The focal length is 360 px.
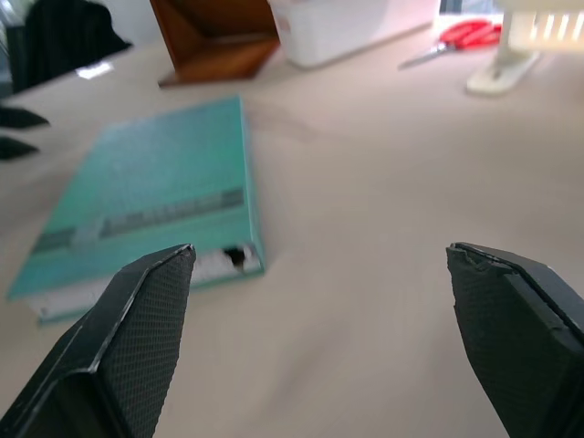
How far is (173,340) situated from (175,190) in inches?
7.64

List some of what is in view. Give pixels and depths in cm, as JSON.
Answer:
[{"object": "teal book", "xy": [147, 192], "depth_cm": 26.8}]

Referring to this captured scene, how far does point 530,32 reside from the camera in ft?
0.94

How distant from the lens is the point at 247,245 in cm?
21.1

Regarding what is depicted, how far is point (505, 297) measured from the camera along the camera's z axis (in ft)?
0.24

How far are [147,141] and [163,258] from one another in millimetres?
274

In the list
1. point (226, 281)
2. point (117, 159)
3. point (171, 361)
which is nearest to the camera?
point (171, 361)

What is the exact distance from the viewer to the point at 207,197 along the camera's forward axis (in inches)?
9.78

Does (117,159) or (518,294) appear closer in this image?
(518,294)

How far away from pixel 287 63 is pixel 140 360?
0.47 m

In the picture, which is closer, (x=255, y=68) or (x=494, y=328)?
(x=494, y=328)

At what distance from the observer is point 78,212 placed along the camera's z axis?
26.1 centimetres

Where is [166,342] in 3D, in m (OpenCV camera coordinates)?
(-0.026, 0.027, 0.078)

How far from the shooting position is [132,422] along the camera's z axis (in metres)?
0.06

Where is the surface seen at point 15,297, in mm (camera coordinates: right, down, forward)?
(-161, 47, 210)

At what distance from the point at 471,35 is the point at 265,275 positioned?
0.40m

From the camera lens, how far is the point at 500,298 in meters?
0.07

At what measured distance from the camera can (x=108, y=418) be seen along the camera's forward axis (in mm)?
58
